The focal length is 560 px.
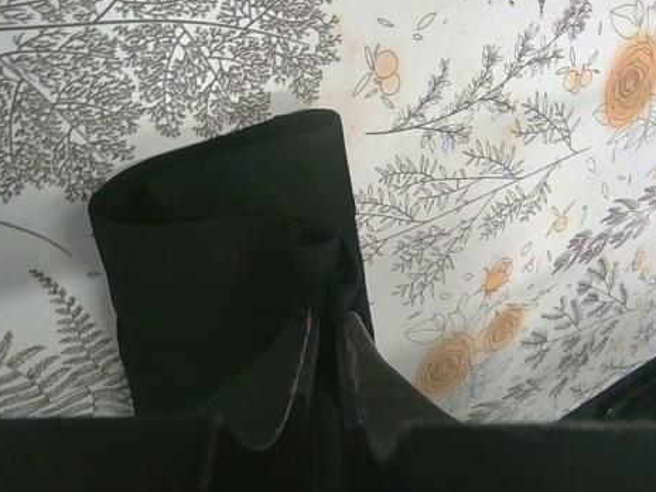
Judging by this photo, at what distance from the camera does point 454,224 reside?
250 mm

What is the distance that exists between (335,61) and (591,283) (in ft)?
0.761

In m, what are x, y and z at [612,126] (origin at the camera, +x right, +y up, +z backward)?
(0.146, 0.061, -0.281)

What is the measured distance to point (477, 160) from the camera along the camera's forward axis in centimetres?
24.1

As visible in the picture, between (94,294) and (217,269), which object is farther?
(94,294)

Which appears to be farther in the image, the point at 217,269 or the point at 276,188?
the point at 276,188

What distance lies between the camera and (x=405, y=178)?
0.224m

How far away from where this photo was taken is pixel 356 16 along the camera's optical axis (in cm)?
18.4

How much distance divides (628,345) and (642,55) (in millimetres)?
220

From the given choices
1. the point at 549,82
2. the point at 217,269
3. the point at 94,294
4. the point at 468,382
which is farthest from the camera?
the point at 468,382

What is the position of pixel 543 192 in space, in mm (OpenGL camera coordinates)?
(107, 26, -274)

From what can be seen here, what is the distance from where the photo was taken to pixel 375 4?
0.610 ft

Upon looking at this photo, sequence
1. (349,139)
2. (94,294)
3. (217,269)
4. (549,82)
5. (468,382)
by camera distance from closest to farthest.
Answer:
1. (217,269)
2. (94,294)
3. (349,139)
4. (549,82)
5. (468,382)

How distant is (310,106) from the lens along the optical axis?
189mm

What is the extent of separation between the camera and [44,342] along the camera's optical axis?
17.4 cm

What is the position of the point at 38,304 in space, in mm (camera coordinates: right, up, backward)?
(-88, -18, -169)

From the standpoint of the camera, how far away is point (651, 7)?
0.259 m

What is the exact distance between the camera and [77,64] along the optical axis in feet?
0.486

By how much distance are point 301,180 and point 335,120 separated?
25mm

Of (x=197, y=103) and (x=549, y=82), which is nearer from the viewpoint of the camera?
(x=197, y=103)

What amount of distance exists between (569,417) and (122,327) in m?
0.341

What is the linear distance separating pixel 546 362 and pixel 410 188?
18.5cm

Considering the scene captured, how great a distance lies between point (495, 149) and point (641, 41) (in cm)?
9.9
